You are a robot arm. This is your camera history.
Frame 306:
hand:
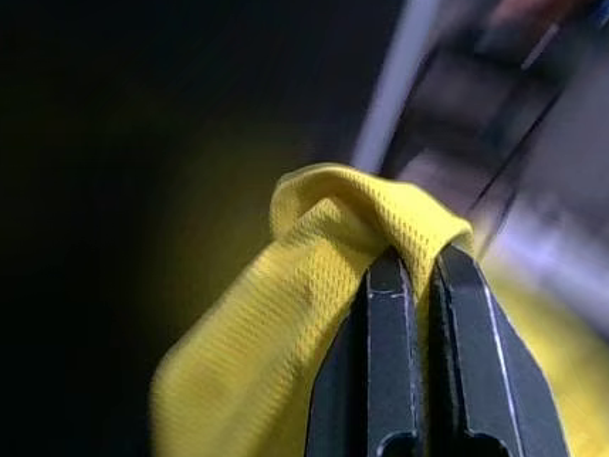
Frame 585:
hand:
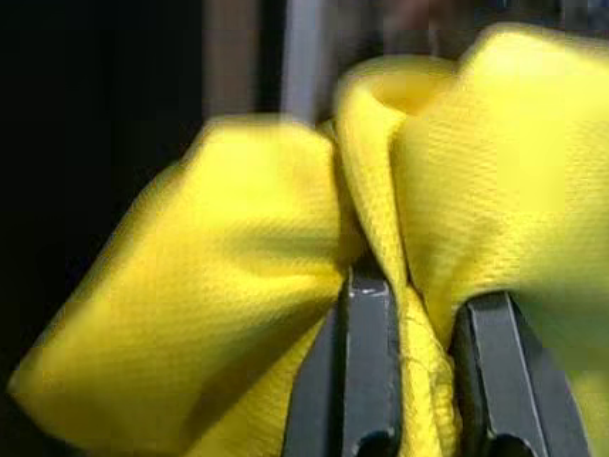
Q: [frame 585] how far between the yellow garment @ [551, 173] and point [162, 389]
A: approx. 7.1 centimeters
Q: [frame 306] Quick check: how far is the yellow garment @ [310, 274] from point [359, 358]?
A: approx. 3.5 centimeters
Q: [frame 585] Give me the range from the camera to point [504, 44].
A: approx. 10.4 centimeters
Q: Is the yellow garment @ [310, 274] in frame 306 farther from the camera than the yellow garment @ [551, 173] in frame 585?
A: yes
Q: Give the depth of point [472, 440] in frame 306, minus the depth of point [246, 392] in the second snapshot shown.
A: -3.3 centimeters
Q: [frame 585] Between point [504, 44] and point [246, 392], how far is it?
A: approx. 7.8 centimeters
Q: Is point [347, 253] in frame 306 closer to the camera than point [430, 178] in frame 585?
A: no
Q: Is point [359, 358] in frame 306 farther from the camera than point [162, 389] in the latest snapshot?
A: no
